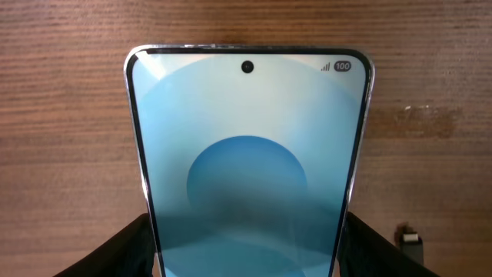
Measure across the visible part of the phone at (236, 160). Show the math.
Actual span ≈ 7.0 cm
Endpoints: (139, 160), (356, 160)
Span in pixels = 356 − 139 = 217 px
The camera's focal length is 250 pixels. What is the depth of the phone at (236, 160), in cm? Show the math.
Distance = focal length × actual span ÷ span in pixels = 250 × 7.0 ÷ 217 = 8.1 cm
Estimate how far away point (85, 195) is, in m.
0.140
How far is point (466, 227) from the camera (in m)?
0.156
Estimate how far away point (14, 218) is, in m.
0.146
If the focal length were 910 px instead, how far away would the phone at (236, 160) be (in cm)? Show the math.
Distance = focal length × actual span ÷ span in pixels = 910 × 7.0 ÷ 217 = 29.4 cm
